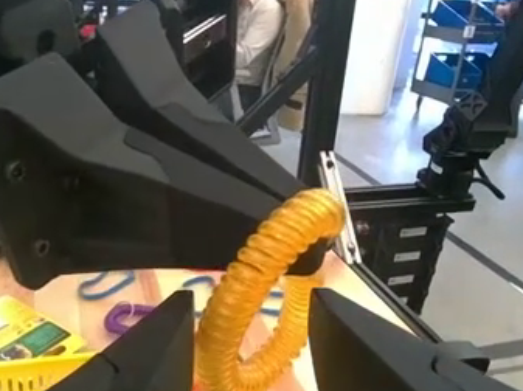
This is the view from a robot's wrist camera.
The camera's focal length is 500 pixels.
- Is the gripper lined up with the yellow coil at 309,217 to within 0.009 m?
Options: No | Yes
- No
